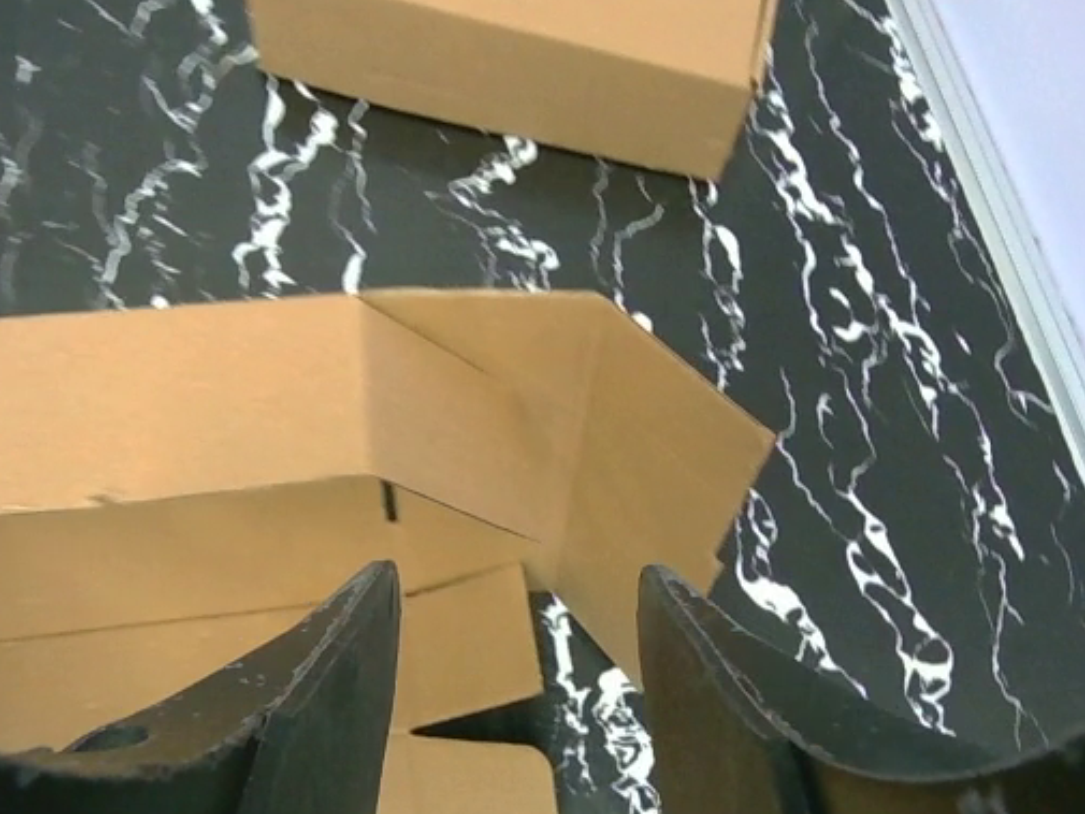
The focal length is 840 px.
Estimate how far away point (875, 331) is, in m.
0.439
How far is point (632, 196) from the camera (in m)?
0.452
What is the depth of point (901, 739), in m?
0.074
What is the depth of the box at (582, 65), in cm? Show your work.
Physical size ≈ 26.1 cm
Edge pixels: (263, 65), (763, 65)
Size in the image = 763 - 263 = 500 px
Distance from the camera = focal length * physical size / size in the image = 840 * 26.1 / 500 = 43.8 cm
